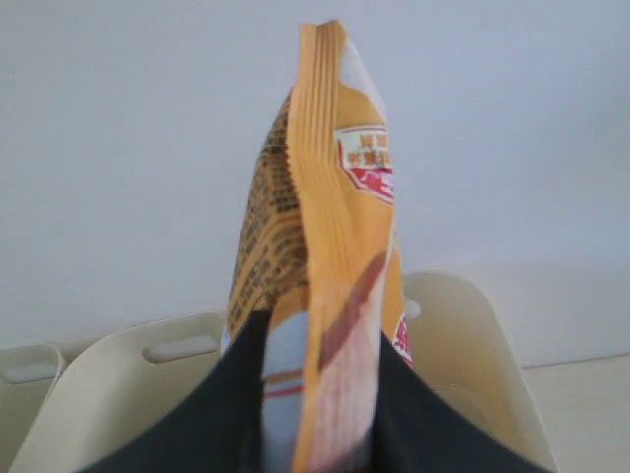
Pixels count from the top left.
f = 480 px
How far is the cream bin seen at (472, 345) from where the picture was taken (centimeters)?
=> 37.5 centimeters
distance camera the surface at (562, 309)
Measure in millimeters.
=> 395 millimeters
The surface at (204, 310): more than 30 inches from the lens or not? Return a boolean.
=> false
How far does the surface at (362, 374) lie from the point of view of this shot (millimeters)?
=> 75 millimeters
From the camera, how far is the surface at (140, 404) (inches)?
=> 18.5 inches
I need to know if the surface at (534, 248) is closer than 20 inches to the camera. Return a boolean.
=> true
